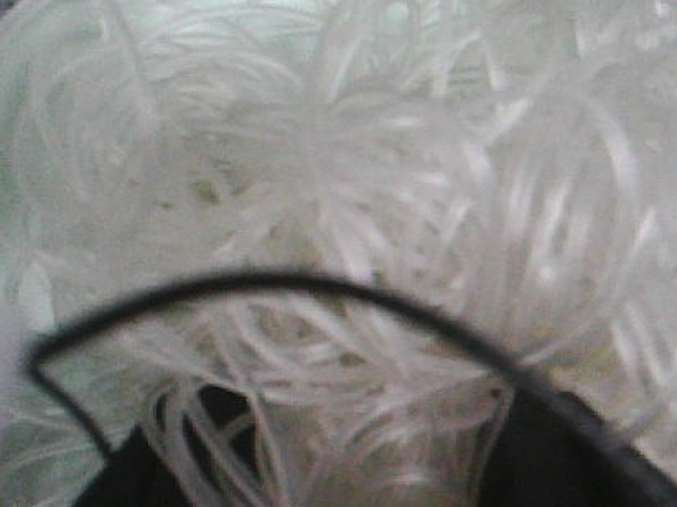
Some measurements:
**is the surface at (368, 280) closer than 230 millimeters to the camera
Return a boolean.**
True

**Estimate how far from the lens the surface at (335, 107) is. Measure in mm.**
The surface at (335, 107) lies at roughly 119 millimeters from the camera.

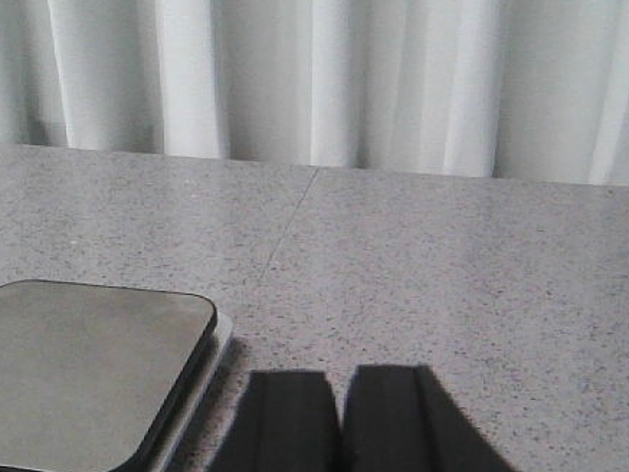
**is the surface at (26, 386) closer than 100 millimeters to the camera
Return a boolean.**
False

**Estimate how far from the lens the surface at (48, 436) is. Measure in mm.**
The surface at (48, 436) lies at roughly 310 millimeters from the camera.

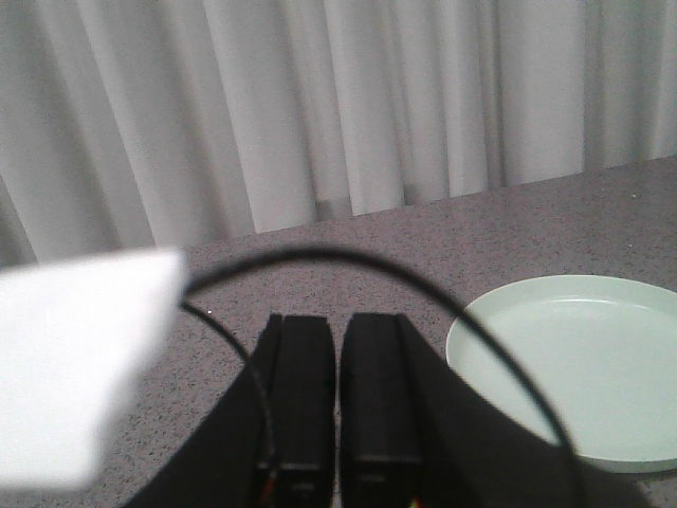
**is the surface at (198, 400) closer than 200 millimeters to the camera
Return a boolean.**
False

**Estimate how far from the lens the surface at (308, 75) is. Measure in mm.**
The surface at (308, 75) lies at roughly 636 millimeters from the camera.

